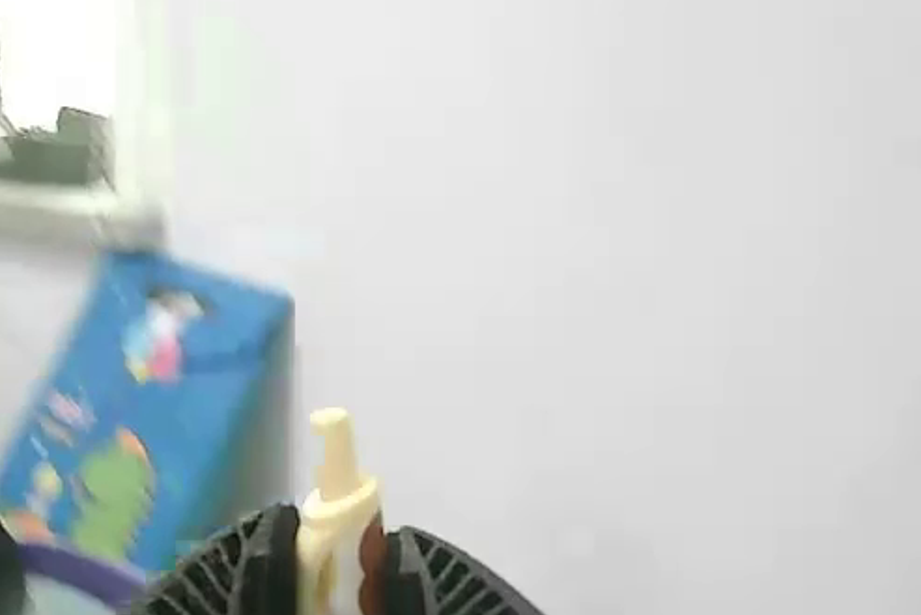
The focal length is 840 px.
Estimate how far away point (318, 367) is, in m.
0.635
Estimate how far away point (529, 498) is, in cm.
56.0
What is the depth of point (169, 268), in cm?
68.7
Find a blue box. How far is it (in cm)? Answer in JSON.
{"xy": [154, 432], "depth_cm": 63.1}
